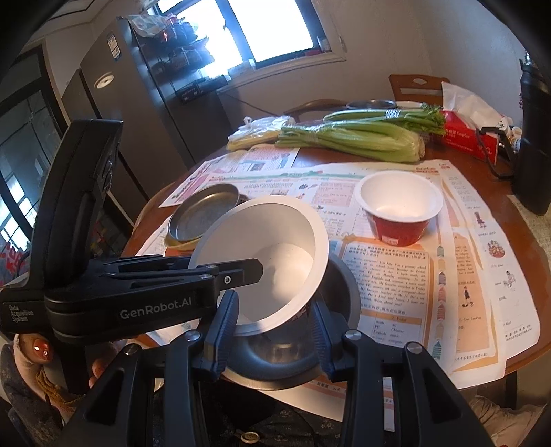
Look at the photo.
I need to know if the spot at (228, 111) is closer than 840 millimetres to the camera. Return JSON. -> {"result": false}
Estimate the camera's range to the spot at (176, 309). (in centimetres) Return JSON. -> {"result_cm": 7.9}
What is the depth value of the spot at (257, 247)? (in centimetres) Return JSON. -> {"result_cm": 18.8}
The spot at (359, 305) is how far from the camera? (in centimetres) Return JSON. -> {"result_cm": 14.9}
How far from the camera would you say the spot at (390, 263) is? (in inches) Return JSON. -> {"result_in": 8.2}
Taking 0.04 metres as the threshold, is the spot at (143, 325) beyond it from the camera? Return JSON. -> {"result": true}
